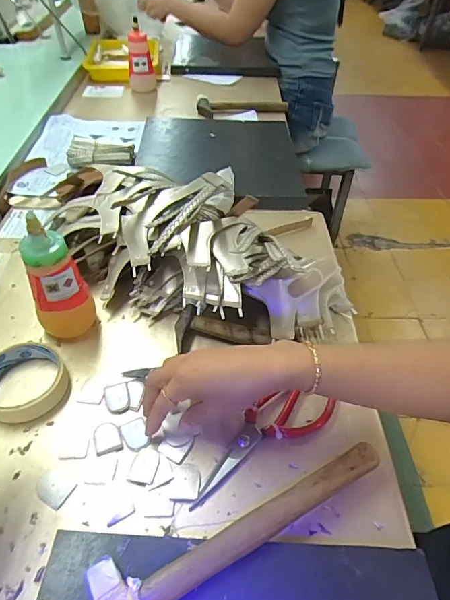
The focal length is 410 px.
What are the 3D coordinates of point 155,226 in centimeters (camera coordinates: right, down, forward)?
(-8.3, -8.8, 49.2)

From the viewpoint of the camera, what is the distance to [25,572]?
333 millimetres

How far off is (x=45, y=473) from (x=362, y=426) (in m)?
0.316

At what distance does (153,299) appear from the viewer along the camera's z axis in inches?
20.33

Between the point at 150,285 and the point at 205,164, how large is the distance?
341 millimetres

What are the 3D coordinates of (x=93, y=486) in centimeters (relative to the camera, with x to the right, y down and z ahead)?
(-12.1, 17.2, 37.8)

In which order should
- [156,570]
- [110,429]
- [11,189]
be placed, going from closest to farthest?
[156,570] < [110,429] < [11,189]

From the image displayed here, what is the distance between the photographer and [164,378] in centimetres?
39.1

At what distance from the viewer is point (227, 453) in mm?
403

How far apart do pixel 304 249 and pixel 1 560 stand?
520 mm

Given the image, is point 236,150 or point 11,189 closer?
point 11,189

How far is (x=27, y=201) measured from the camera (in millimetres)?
684

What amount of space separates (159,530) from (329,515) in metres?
0.151

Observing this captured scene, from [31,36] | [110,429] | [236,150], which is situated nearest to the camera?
[110,429]

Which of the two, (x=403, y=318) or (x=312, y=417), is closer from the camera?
(x=312, y=417)

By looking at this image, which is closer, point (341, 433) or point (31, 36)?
point (341, 433)

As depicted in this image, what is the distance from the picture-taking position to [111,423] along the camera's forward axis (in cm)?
42.0

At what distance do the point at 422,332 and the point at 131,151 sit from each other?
3.901ft

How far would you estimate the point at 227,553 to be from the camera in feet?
1.023

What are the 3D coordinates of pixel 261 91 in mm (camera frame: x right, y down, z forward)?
(96, -557, 1095)

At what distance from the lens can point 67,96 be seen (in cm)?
97.2

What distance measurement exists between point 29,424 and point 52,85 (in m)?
1.262

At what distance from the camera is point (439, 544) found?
0.433m
